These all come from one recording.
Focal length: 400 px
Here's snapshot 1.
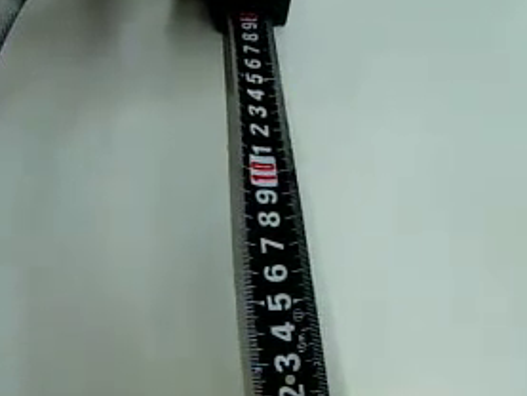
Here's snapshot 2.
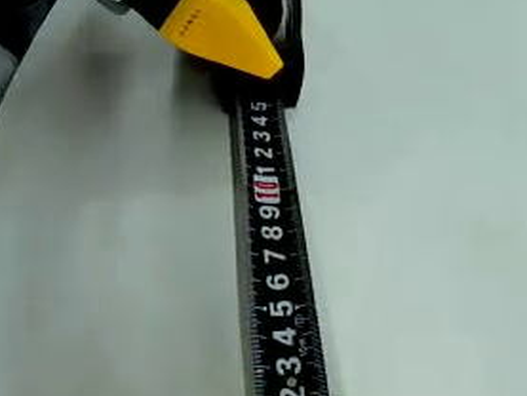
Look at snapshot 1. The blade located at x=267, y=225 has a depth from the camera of 0.136 metres.
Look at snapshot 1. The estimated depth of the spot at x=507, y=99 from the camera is 0.166 metres.
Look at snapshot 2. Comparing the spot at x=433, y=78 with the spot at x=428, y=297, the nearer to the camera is the spot at x=428, y=297.
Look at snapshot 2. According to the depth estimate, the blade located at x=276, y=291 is 0.124 metres from the camera.
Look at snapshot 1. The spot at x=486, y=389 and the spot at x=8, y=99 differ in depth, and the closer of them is the spot at x=486, y=389.
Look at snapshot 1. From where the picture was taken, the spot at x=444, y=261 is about 0.138 metres away.
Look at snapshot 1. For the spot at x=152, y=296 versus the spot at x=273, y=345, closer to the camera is the spot at x=273, y=345.
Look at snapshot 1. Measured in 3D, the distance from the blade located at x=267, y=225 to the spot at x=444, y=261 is 0.067 metres.
